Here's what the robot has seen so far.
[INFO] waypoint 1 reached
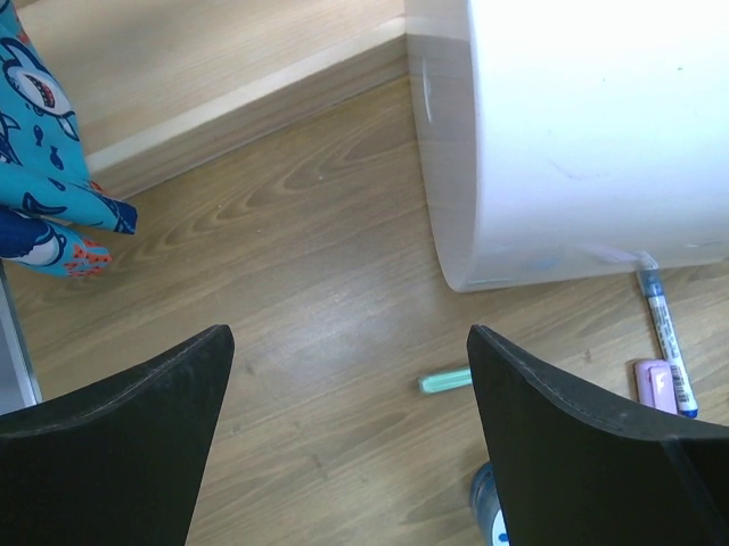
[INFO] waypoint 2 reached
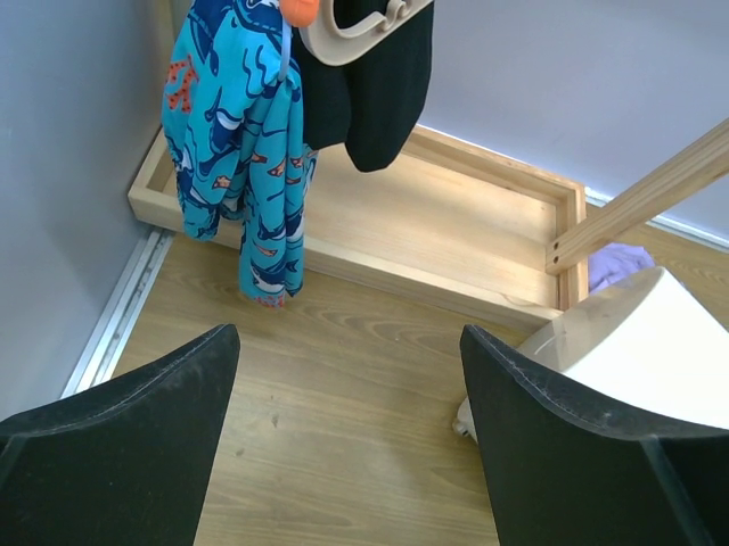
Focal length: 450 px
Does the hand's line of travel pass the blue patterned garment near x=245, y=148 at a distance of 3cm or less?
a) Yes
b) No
b
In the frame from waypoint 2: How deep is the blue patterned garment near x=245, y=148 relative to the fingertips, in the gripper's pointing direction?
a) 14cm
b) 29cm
a
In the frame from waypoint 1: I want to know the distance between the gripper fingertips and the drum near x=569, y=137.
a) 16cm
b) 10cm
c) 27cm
b
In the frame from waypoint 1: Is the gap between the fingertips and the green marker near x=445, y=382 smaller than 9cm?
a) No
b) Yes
a
